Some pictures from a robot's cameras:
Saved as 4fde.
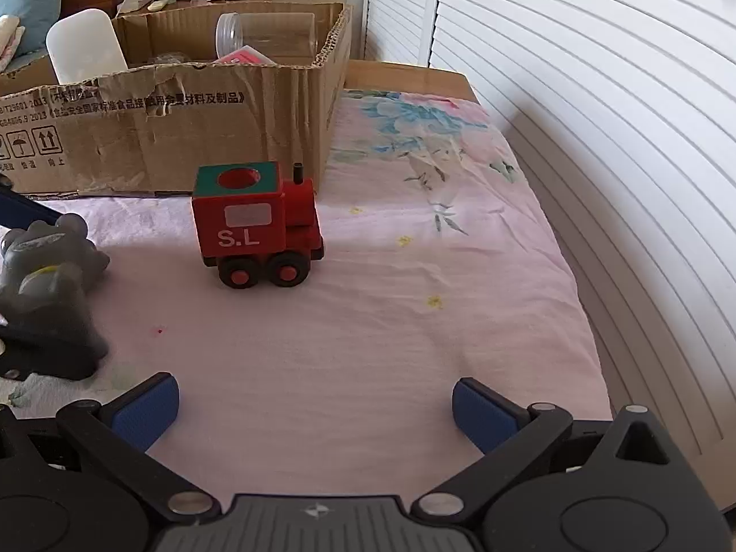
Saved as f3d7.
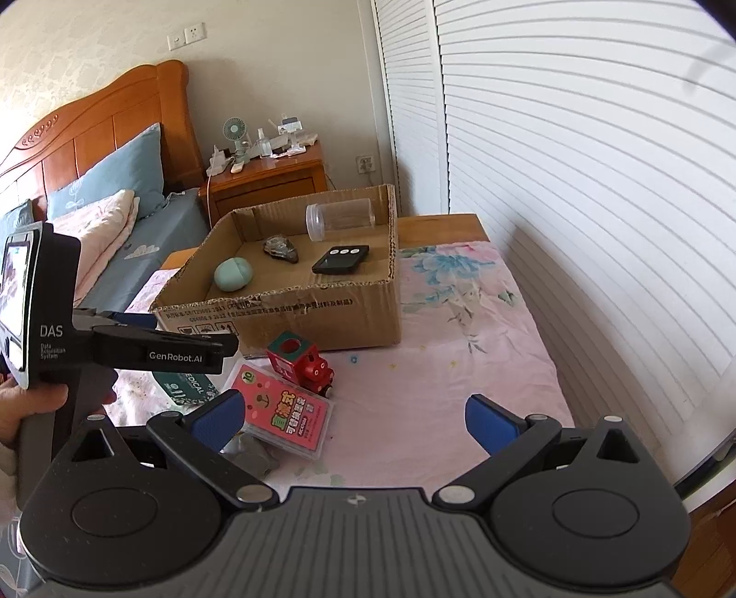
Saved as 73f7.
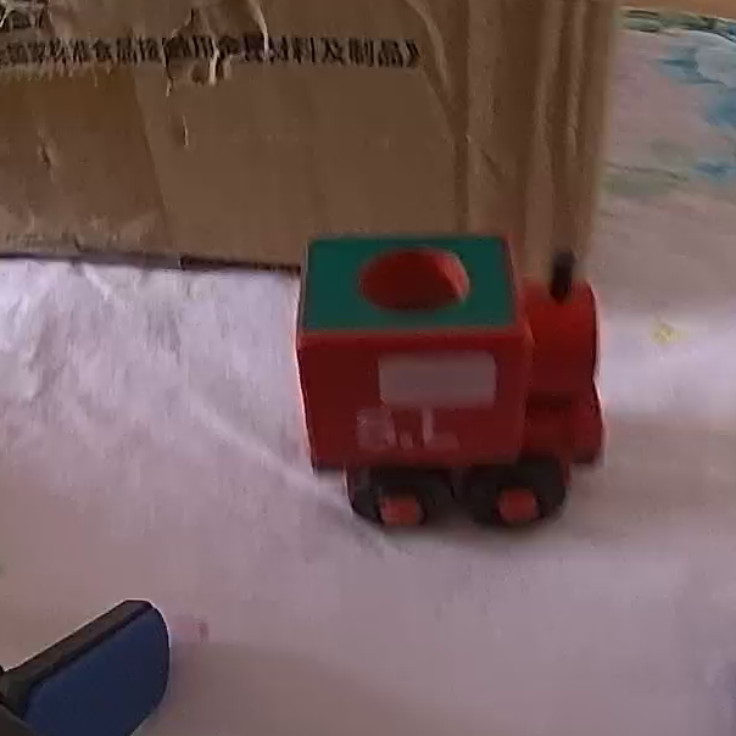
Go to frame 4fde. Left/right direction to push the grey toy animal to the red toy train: right.
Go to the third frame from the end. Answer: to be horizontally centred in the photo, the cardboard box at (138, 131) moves right.
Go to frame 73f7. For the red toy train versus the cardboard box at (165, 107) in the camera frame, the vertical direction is down.
